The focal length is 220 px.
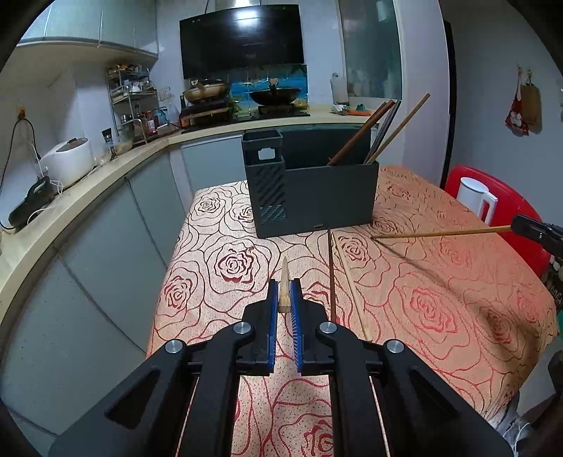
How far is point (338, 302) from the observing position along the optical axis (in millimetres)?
243

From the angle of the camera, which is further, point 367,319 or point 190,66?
point 190,66

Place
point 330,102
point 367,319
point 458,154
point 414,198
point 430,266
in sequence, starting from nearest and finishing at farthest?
point 367,319 → point 430,266 → point 414,198 → point 330,102 → point 458,154

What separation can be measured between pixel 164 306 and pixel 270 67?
1.65m

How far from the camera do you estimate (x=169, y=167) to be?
1.05 meters

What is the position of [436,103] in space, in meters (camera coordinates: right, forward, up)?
(0.768, 0.720, 0.641)

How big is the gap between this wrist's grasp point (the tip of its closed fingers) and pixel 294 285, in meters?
0.02

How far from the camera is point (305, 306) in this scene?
97mm

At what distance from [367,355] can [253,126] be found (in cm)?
114.0

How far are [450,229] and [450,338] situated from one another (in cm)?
24.6

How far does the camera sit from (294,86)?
1.35 meters

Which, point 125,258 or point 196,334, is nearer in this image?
point 196,334

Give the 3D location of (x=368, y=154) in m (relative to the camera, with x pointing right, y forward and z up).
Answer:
(0.146, 0.324, 0.131)

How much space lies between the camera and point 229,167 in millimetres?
1131

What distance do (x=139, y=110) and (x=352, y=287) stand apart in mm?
1534

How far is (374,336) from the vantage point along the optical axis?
7.81 inches

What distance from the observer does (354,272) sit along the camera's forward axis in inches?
11.03

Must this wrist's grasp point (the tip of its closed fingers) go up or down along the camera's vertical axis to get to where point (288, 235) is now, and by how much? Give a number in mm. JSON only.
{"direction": "up", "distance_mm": 32}

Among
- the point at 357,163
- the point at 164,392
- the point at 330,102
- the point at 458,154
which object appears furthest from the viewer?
the point at 458,154

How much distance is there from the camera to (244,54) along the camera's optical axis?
3.553ft

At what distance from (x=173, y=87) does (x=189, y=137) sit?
0.71m

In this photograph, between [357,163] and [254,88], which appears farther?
[254,88]

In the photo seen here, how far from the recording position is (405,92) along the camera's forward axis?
2.367ft

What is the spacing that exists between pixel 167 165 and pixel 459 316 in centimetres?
127.4

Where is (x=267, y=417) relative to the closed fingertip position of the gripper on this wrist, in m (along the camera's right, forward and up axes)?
(-0.012, 0.010, -0.129)

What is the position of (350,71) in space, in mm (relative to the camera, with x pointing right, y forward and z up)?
(510, 1199, 1182)

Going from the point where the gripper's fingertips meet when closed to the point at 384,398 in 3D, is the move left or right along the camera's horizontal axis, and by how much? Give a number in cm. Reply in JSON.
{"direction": "right", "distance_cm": 3.6}
